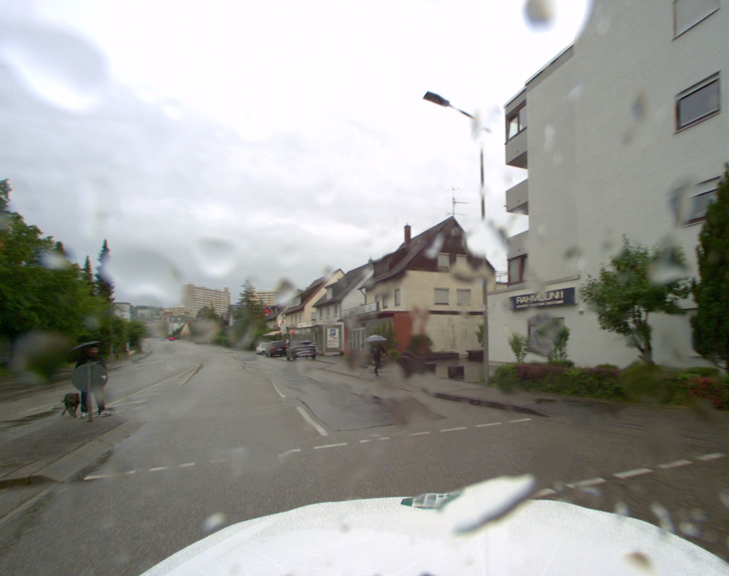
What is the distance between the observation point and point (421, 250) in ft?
102

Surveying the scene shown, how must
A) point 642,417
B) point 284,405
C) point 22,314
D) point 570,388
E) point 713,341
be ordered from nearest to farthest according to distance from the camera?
point 642,417
point 713,341
point 570,388
point 284,405
point 22,314

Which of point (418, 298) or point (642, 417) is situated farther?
point (418, 298)

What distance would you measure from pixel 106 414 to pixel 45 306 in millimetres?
24627

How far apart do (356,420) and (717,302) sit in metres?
7.11

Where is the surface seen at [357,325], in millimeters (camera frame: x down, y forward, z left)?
(3058, 35047, 362)

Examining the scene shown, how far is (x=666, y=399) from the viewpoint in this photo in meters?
7.52

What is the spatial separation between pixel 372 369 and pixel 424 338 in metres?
6.27

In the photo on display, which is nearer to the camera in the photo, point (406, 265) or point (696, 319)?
point (696, 319)

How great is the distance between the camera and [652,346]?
1167cm

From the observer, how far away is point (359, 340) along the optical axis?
3476 centimetres

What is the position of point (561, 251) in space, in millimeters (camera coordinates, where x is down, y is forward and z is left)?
(-1760, 19199, -9413)

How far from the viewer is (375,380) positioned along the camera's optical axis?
53.0 feet

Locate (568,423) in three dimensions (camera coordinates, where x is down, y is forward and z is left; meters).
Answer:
(2.28, 6.63, -3.51)

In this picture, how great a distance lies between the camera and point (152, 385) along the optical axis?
66.1ft

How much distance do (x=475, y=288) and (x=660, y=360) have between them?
21.0 metres

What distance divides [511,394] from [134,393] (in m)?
13.6

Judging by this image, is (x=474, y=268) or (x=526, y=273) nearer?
(x=526, y=273)

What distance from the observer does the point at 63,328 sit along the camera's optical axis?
36440 millimetres

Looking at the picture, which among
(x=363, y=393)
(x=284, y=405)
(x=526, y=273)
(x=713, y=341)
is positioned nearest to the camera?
(x=713, y=341)

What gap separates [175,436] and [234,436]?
1209 millimetres

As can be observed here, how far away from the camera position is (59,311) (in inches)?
1225

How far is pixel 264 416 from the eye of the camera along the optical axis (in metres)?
9.63
